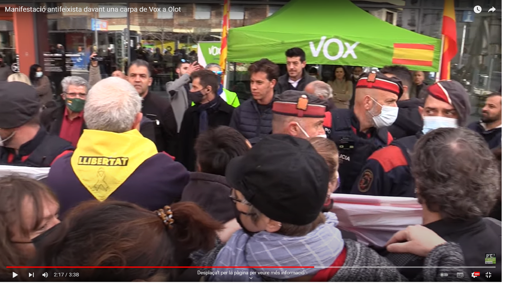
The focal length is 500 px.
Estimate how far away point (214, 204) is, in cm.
159.8
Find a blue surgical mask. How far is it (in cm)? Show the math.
Pixel: (438, 123)
Edge pixels: (423, 124), (457, 121)
Apparent size = √((457 − 423)² + (124 − 121)²) = 34 px
Real size ≈ 14.0 cm
Depth = focal length × real size / apparent size = 500 × 14.0 / 34 = 205.9 cm
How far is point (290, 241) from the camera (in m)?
1.277
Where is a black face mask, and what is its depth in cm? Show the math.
Pixel: (240, 221)
Edge pixels: (232, 205), (250, 236)
Apparent size = √((250 − 232)² + (236 − 205)²) = 36 px
Real size ≈ 9.5 cm
Depth = focal length × real size / apparent size = 500 × 9.5 / 36 = 131.9 cm
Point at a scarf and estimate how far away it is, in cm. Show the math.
Pixel: (279, 253)
Edge pixels: (213, 266), (343, 240)
Apparent size = √((343 − 213)² + (266 − 240)²) = 133 px
Real size ≈ 33.9 cm
Depth = focal length × real size / apparent size = 500 × 33.9 / 133 = 127.4 cm
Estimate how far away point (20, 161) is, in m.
1.951
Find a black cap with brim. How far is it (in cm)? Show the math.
Pixel: (281, 178)
Edge pixels: (234, 158), (325, 199)
Apparent size = √((325 − 234)² + (199 − 158)²) = 100 px
Real size ≈ 24.2 cm
Depth = focal length × real size / apparent size = 500 × 24.2 / 100 = 121.0 cm
